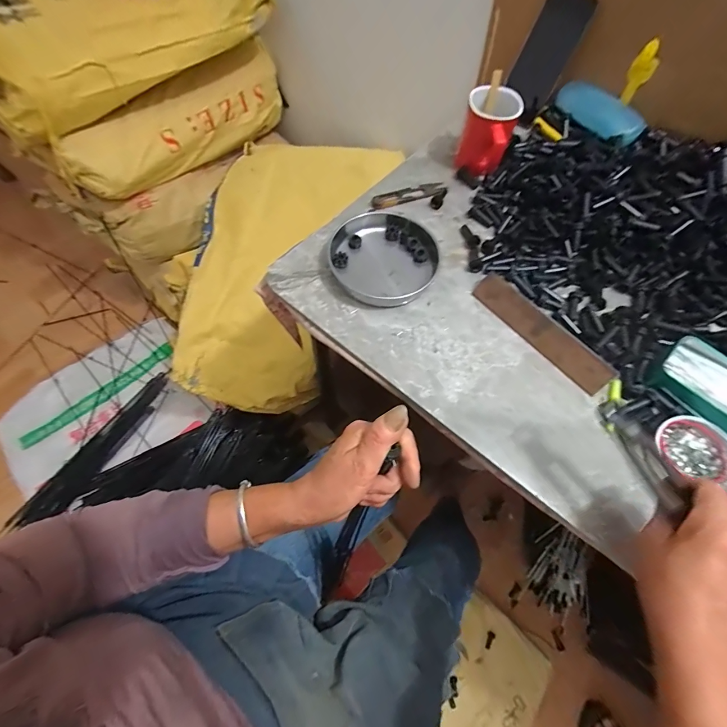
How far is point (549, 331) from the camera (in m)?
0.419
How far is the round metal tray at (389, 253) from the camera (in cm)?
47.3
